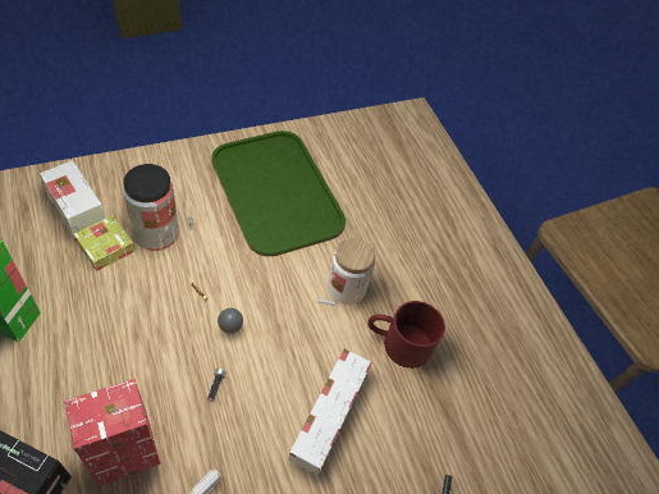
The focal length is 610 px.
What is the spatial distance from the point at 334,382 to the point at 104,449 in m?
0.355

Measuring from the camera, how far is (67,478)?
0.844m

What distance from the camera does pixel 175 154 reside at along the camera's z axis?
1242 mm

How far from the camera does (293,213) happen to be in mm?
1186

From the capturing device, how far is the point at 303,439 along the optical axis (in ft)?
2.945

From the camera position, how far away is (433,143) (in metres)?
1.347

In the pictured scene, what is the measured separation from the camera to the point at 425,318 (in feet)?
3.406

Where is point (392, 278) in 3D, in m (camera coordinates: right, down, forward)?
(0.113, 0.057, 1.129)

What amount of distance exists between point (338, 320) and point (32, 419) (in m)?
0.508

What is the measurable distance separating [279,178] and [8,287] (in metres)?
0.549

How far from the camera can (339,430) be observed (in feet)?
3.110

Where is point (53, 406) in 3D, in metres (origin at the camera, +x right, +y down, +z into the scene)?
(-0.422, 0.243, 0.914)

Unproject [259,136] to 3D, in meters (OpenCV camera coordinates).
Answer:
(-0.148, -0.232, 1.284)

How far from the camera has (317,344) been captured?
103.2 cm

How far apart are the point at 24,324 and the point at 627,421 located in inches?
38.79

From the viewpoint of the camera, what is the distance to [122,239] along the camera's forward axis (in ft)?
3.511
